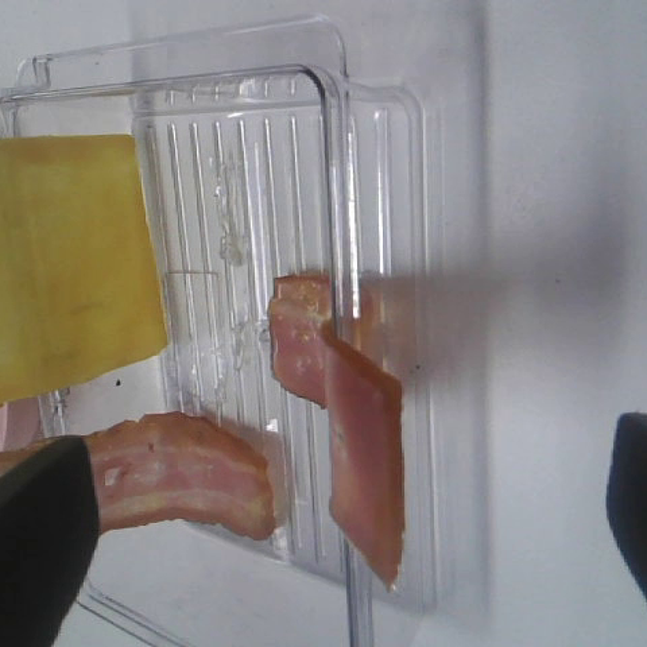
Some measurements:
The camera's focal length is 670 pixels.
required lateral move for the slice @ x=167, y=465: left
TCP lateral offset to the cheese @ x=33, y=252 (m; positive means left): 0.100
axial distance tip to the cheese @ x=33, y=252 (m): 0.118
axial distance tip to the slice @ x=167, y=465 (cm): 12.9
